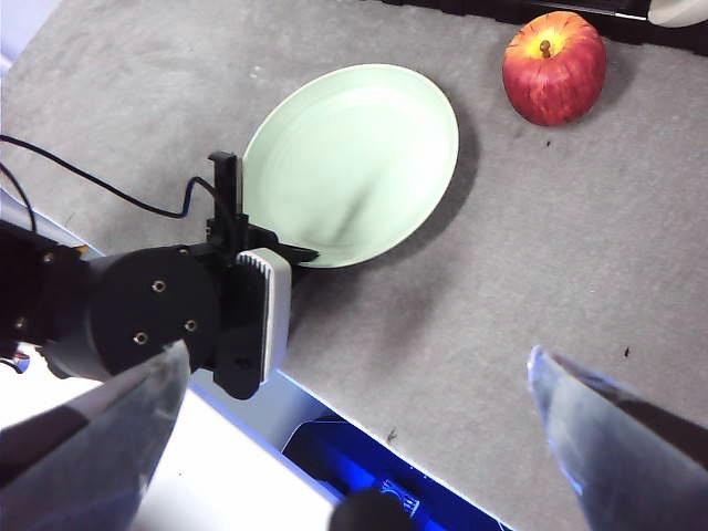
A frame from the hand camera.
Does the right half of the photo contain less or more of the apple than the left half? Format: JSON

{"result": "more"}

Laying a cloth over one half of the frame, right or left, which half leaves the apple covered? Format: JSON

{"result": "right"}

